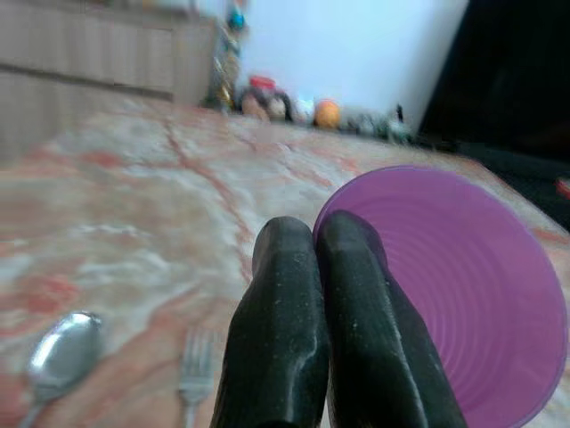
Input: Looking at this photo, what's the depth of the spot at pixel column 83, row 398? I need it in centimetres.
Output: roughly 23.3 cm
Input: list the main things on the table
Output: spoon, fork, purple cup, some small blurry items at the back
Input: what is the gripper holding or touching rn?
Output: the rim of the purple cup, by the look of it
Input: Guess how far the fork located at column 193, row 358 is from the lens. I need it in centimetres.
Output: roughly 27.3 cm
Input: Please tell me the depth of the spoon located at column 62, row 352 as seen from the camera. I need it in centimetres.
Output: roughly 24.1 cm
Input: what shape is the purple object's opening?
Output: It's a round opening, seen at an angle so it looks oval.
